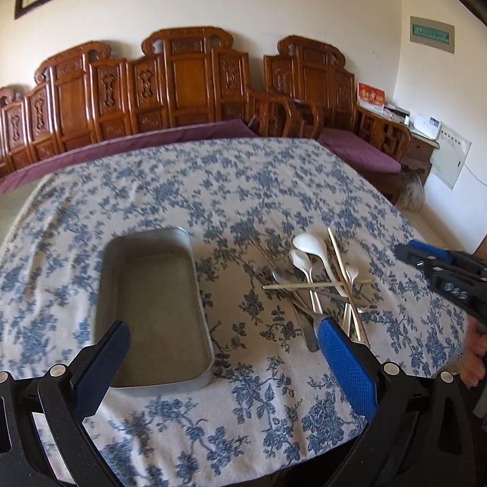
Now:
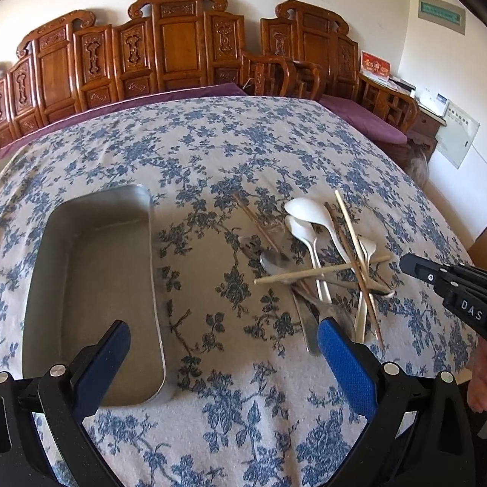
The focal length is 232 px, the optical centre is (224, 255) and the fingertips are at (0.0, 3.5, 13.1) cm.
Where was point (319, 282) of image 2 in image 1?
[313, 300]
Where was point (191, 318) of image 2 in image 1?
[221, 326]
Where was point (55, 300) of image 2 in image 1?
[110, 315]
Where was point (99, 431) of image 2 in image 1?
[150, 414]
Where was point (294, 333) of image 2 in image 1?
[296, 336]
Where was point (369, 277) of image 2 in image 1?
[353, 296]
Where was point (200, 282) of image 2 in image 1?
[226, 301]
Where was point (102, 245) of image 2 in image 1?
[146, 273]
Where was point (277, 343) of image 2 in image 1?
[284, 343]
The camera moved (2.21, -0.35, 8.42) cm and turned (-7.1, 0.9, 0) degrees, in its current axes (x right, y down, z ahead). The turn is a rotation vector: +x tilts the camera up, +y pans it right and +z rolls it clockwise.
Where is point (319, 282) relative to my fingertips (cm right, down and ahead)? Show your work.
Same point in image 1: (313, 300)
Lens distortion: too large to triangulate
Depth ≈ 21.3 cm
Right of the camera ≈ 9.4 cm
Down from the camera ≈ 2.7 cm
From the fingertips = (right, down, depth) - fingertips = (9.4, 2.7, 21.3) - (0.0, 3.5, 13.1) = (9.4, -0.8, 8.2) cm
If I closed now, would that point be between the fingertips? no
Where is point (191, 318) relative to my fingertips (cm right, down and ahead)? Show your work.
Same point in image 1: (221, 326)
Lens distortion: too large to triangulate
Depth ≈ 20.1 cm
Right of the camera ≈ -3.0 cm
Down from the camera ≈ 5.6 cm
From the fingertips = (right, down, depth) - fingertips = (-3.0, 5.6, 20.1) - (0.0, 3.5, 13.1) = (-3.0, 2.1, 7.0) cm
If I closed now, would that point be between the fingertips? no
